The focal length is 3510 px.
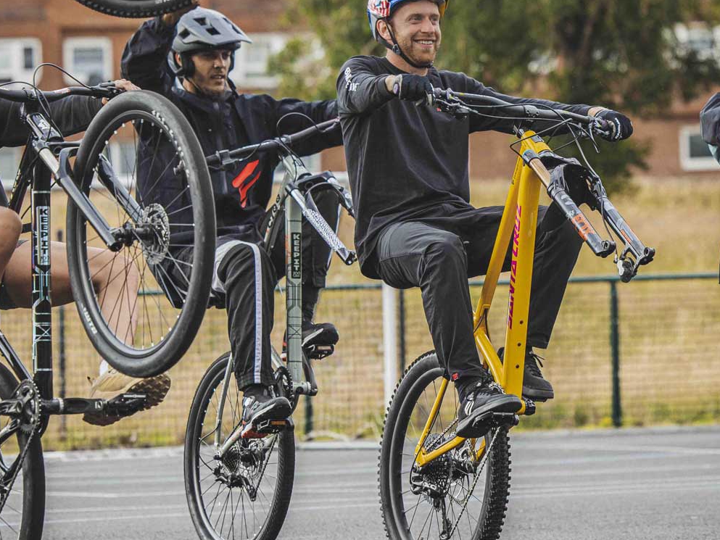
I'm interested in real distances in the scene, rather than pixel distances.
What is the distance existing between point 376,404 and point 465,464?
75.6ft

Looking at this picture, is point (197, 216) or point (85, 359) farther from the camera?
point (85, 359)

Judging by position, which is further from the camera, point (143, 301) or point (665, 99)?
point (665, 99)

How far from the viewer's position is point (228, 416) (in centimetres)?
1612

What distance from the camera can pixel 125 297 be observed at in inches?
533

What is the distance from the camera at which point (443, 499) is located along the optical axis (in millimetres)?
14243

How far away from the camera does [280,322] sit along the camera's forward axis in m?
41.0

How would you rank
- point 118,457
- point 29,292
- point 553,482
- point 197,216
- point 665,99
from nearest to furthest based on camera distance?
point 197,216 → point 29,292 → point 553,482 → point 118,457 → point 665,99

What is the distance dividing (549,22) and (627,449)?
24.3 m

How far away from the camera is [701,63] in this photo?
194ft

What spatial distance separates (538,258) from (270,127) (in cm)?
299

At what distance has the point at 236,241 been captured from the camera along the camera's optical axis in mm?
15342

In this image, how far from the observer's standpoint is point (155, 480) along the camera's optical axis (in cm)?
2852

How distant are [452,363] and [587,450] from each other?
19.3 m

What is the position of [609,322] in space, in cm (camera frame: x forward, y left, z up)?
(4186, -297, -62)

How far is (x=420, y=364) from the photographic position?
570 inches

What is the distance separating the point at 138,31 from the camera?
52.6 feet

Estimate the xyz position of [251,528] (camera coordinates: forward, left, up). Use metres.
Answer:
(16.13, 0.50, -1.19)

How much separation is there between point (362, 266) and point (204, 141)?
6.31ft

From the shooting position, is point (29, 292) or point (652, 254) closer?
point (652, 254)

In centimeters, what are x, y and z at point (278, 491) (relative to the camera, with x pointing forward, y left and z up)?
(1555, 36, -98)

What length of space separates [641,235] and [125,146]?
41363mm

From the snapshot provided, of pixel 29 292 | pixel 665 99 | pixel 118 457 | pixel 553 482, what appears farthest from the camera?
pixel 665 99
